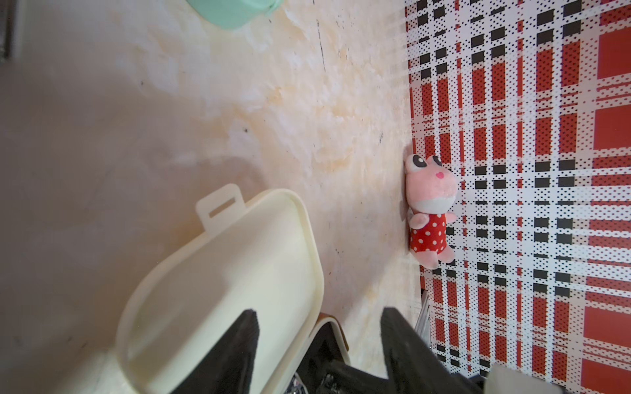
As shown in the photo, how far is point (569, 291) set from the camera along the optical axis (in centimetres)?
45.4

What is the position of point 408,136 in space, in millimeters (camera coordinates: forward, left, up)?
(468, -192, 116)

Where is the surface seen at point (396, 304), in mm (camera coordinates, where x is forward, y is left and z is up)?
(391, -140, -181)

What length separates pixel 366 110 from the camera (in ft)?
0.962

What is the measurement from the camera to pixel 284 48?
6.63 inches

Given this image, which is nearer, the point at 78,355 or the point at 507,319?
the point at 78,355

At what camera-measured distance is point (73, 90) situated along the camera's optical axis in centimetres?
7.9

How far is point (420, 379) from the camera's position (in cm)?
6.1

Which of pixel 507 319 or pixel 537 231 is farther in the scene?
pixel 507 319

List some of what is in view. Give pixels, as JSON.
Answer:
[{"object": "lid", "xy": [221, 290]}]

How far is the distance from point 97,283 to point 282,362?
118 mm

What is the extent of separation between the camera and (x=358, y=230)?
26.8 centimetres

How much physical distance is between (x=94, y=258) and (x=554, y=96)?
656 mm

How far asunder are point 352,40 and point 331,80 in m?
0.081

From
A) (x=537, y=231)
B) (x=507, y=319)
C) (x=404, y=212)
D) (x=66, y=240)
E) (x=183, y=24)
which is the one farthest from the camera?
(x=507, y=319)

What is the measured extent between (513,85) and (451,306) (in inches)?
20.11

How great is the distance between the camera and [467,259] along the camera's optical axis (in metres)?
0.549

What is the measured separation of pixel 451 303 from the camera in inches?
23.29
